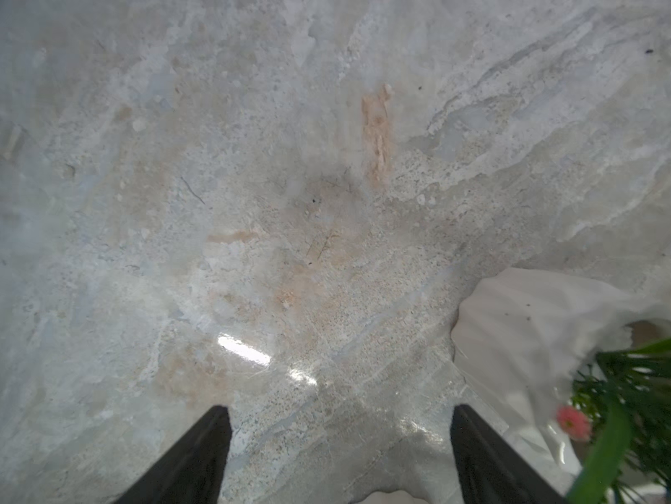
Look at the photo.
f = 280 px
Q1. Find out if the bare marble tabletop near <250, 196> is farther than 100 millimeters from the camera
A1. Yes

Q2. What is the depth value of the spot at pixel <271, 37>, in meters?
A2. 0.166 meters

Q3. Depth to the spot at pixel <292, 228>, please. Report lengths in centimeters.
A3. 17.5 centimeters

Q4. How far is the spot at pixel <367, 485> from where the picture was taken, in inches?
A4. 7.6 inches

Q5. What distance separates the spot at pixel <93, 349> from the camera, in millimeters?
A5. 172 millimeters

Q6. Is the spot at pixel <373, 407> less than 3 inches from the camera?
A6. No

